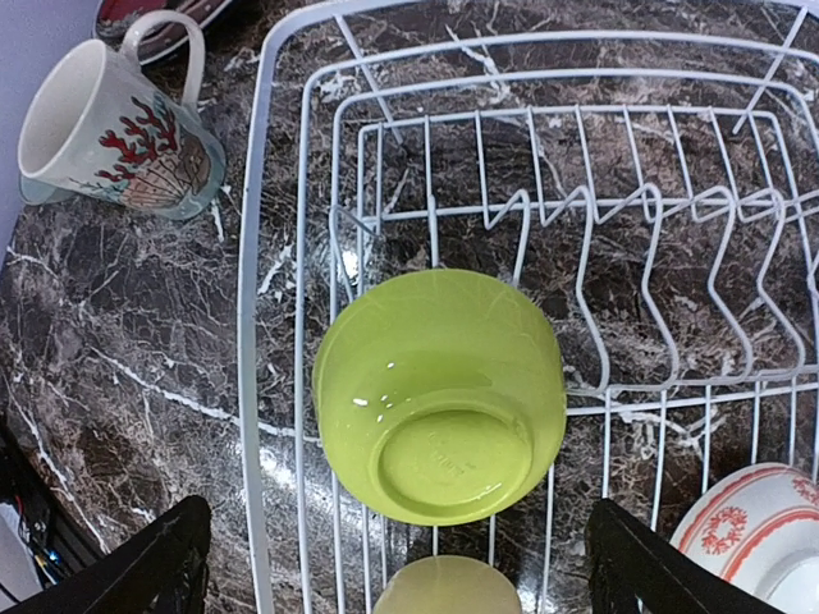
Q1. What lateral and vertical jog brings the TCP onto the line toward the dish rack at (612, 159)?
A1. 5.2 inches to the right / 2.7 inches up

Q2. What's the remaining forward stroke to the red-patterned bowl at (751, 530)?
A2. 0.8 inches

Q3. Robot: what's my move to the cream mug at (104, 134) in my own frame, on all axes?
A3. 6.4 inches to the left / 3.6 inches up / 6.0 inches forward

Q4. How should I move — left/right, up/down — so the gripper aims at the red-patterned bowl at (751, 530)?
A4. 6.6 inches to the right / 2.7 inches down

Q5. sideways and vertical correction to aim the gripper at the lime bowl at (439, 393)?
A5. 0.5 inches to the right / 0.1 inches up

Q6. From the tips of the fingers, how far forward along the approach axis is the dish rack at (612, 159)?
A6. 7.6 inches

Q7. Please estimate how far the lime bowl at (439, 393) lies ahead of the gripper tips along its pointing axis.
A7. 2.0 inches

